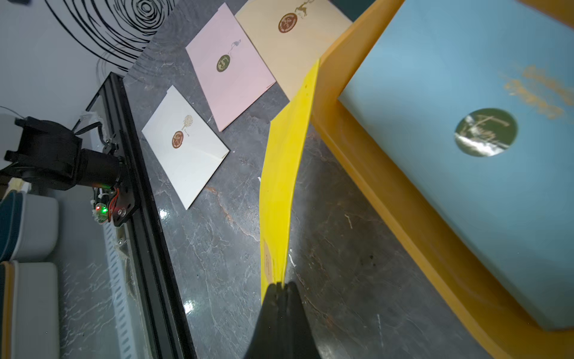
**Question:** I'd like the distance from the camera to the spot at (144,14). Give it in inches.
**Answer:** 19.6

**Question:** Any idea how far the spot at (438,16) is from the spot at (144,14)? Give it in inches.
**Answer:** 25.0

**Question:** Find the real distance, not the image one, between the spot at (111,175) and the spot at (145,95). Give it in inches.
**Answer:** 6.9

